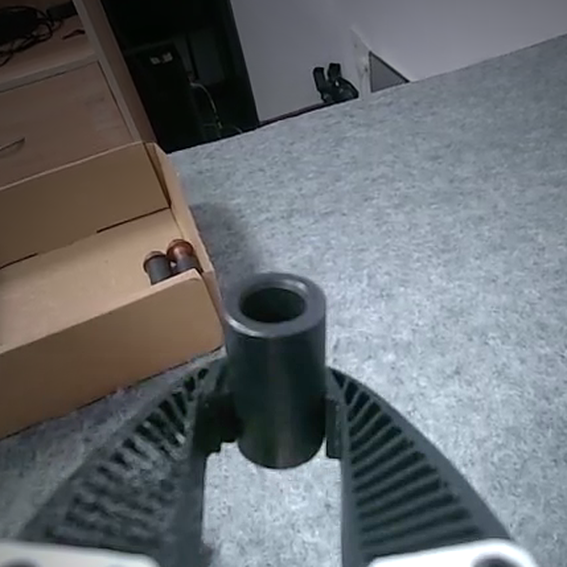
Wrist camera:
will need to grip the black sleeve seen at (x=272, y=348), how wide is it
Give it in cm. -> 1.9 centimeters
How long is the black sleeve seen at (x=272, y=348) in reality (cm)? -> 4.3 centimeters
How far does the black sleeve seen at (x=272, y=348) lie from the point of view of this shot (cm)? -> 10.9 centimeters
